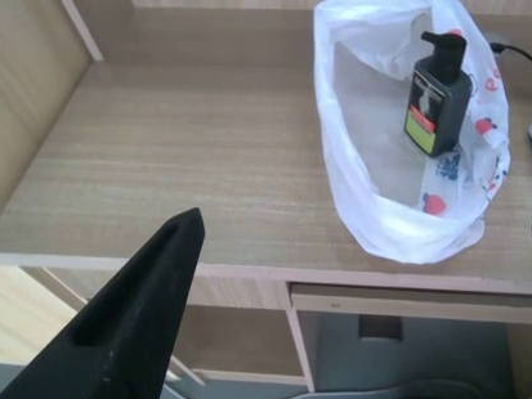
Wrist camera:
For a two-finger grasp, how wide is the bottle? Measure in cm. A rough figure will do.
Maybe 6 cm.
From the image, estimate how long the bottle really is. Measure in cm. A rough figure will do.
Somewhere around 13 cm.
